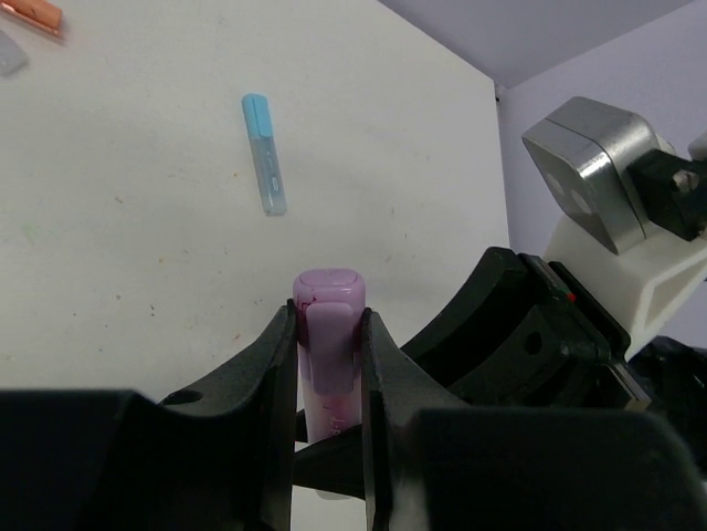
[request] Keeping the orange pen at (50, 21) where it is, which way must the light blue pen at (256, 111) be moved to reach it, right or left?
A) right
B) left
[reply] B
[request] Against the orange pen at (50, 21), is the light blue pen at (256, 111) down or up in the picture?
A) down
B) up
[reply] A
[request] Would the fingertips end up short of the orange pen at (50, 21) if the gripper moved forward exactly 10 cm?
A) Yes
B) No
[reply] A
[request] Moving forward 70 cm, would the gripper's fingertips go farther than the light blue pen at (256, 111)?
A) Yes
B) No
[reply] A
